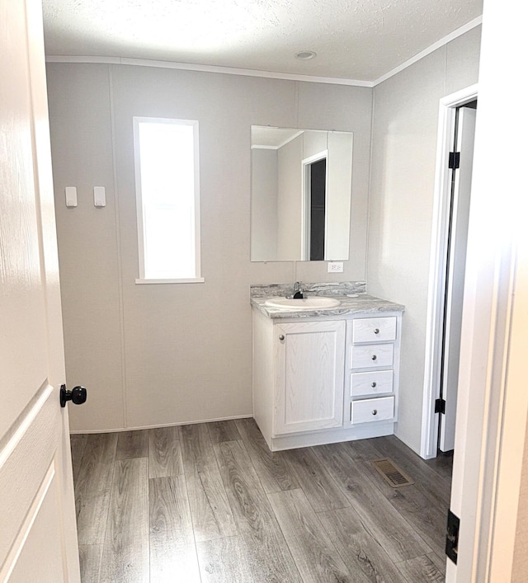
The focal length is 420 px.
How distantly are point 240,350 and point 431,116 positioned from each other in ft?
6.49

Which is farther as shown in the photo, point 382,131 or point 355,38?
point 382,131

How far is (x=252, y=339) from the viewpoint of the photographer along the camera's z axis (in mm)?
3115

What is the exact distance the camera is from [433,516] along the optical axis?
211cm

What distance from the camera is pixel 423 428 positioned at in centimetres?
266

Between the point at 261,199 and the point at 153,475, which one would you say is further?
the point at 261,199

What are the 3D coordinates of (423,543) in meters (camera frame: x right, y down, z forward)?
(0.73, 1.15, 1.93)

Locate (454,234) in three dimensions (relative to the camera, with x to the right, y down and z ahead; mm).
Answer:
(1130, -338, 2516)

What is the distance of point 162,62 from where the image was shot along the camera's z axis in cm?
272

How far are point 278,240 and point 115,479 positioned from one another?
6.09 feet

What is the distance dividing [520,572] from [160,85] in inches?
116

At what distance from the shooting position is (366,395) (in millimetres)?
2848

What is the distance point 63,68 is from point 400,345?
2802mm

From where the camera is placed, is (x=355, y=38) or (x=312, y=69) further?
(x=312, y=69)

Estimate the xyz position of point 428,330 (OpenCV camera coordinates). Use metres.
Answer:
(1.01, 0.24, 2.60)

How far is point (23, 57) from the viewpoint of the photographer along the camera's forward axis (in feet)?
2.64

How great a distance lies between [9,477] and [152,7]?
7.09 ft

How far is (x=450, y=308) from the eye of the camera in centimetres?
257

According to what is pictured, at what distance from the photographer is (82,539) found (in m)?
1.95

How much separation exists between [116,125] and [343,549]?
2713 millimetres

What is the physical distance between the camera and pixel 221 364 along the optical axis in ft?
10.2
